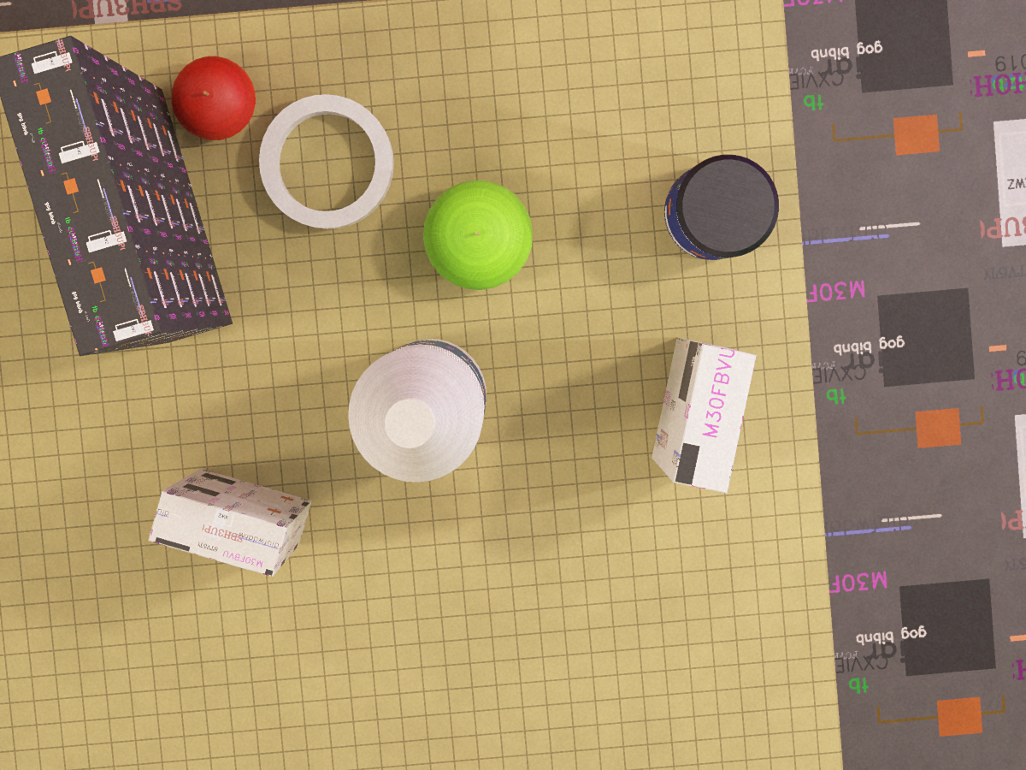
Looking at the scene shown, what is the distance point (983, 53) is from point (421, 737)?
3.768 ft

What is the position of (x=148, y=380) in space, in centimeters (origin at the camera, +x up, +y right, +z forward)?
(0.4, -28.4, 142.4)

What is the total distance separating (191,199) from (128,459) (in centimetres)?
20.9

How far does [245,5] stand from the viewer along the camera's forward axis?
213.2cm

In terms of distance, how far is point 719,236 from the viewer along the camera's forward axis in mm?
1311

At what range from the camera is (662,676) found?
1438 millimetres

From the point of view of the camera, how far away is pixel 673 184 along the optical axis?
1.409 m

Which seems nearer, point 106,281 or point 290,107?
point 106,281

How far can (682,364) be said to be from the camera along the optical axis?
1.341m

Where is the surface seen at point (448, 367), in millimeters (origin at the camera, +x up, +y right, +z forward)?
(11, -42, 1182)

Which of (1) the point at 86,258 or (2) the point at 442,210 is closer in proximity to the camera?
(1) the point at 86,258

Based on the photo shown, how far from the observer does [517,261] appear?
1.363 m

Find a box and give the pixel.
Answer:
(110,198)

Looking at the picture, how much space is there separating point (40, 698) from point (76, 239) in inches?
18.61

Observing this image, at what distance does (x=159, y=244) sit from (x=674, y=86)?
43.6 cm

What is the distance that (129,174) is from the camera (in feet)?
3.852

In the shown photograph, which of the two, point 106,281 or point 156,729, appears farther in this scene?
point 156,729

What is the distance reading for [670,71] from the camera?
141.4 centimetres
